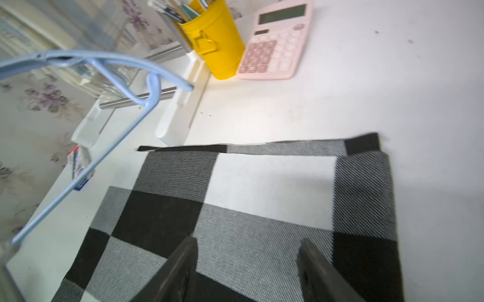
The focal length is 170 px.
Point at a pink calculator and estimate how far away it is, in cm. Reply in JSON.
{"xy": [271, 58], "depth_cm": 30.8}
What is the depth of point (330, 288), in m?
0.062
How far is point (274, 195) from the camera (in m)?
0.208
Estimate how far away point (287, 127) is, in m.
0.250
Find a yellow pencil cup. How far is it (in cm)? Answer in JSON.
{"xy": [212, 33], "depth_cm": 29.1}
